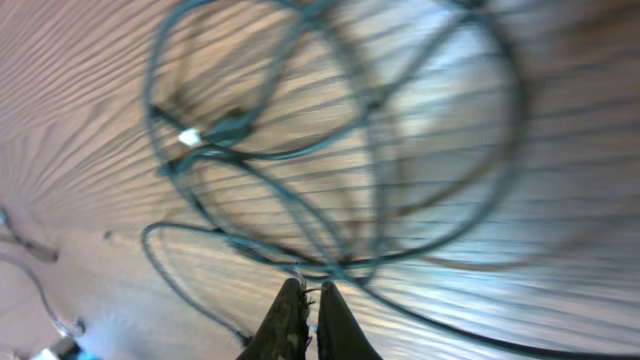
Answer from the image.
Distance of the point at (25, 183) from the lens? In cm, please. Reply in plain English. That's 41.1 centimetres.
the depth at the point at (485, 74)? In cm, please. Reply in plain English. The depth is 10.0 centimetres.
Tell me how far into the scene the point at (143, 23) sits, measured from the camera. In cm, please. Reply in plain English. Looks like 16.5 centimetres.
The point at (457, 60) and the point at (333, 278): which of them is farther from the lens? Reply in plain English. Probably the point at (333, 278).
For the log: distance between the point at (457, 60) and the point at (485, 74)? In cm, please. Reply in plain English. Roughly 1.0 centimetres in a straight line.
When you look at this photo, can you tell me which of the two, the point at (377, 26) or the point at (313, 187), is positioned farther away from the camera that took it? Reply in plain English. The point at (313, 187) lies farther out.
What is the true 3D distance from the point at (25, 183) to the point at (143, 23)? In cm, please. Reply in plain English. Approximately 38.6 centimetres.
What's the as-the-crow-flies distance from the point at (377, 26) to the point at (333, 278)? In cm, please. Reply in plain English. My estimate is 13.3 centimetres.
